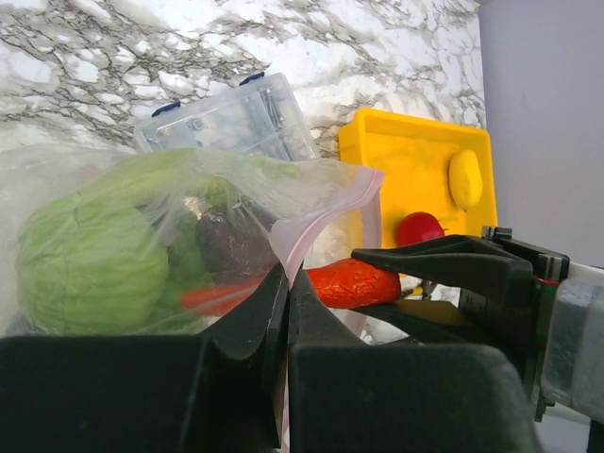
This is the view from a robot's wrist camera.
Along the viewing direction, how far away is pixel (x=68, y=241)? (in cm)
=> approx. 22.1 centimetres
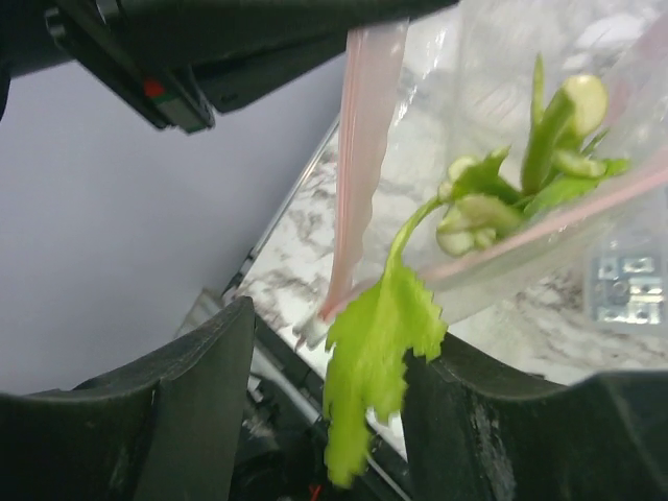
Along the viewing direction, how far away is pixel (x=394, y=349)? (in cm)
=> approx. 11.5 centimetres
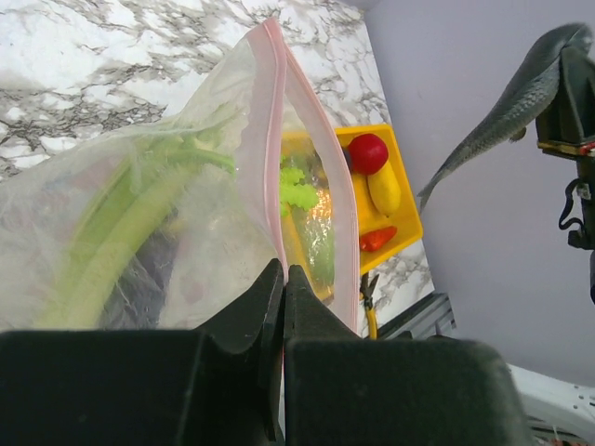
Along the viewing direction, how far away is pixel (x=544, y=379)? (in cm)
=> approx. 53.3 centimetres
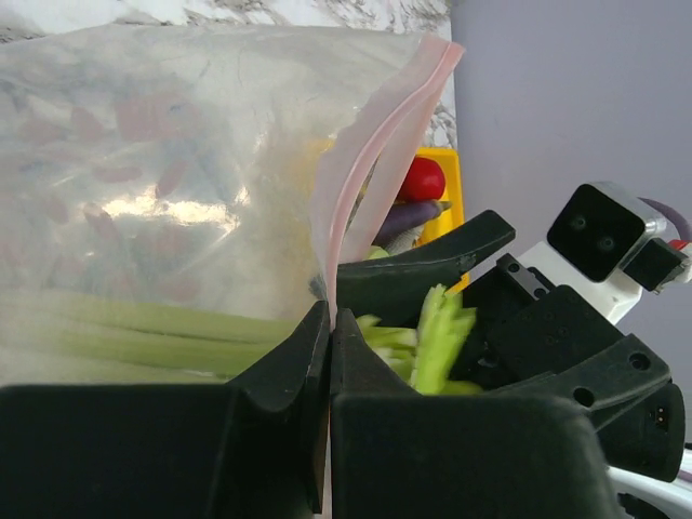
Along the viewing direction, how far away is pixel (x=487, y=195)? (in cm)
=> approx. 87.9 centimetres
